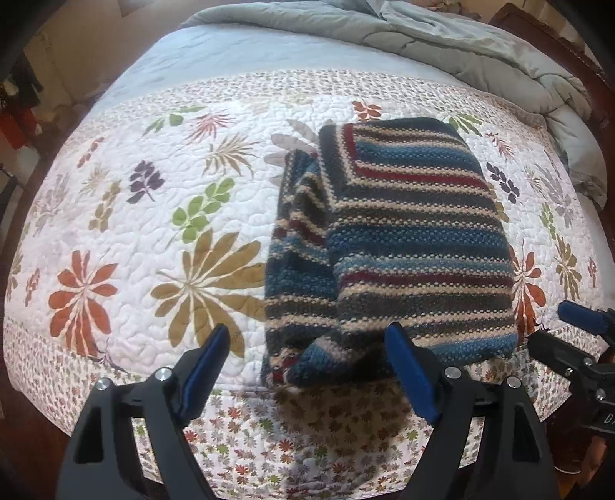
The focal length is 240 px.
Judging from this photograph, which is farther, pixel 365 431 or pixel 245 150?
pixel 245 150

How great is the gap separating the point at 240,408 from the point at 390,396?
0.490 ft

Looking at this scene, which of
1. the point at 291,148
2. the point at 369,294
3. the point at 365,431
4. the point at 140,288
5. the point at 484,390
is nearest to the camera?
the point at 484,390

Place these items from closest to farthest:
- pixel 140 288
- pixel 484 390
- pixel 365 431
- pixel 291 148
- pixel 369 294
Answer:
1. pixel 484 390
2. pixel 369 294
3. pixel 365 431
4. pixel 140 288
5. pixel 291 148

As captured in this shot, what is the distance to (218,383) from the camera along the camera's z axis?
0.197 metres

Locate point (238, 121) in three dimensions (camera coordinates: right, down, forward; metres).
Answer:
(-0.115, -0.232, 0.330)

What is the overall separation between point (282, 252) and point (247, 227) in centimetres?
8.2

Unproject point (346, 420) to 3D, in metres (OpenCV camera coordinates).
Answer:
(0.038, 0.155, 0.190)

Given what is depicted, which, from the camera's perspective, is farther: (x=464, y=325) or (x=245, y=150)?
(x=245, y=150)

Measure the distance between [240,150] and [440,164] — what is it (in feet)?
0.849

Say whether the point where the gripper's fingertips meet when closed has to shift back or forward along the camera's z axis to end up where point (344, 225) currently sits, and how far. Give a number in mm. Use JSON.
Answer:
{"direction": "forward", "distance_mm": 41}

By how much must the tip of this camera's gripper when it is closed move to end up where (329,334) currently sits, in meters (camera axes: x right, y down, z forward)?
(0.015, 0.013, 0.018)

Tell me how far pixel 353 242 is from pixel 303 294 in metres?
0.055

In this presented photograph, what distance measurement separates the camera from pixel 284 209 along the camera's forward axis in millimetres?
215

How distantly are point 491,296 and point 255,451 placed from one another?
261 millimetres

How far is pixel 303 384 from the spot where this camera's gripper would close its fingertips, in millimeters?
44

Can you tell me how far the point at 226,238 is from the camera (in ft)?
0.815

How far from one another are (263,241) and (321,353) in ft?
0.482

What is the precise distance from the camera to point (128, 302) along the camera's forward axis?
0.211 m

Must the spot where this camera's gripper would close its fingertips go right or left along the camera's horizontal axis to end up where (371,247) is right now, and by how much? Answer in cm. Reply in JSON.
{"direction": "right", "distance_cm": 4.8}

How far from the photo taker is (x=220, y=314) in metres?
0.219

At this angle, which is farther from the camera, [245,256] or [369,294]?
[245,256]

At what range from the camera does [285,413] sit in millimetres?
191

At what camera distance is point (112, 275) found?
218 mm

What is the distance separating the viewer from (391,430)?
184 millimetres

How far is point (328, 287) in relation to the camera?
0.189 metres

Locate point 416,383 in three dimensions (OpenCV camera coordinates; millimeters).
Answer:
(44, 49, 78)
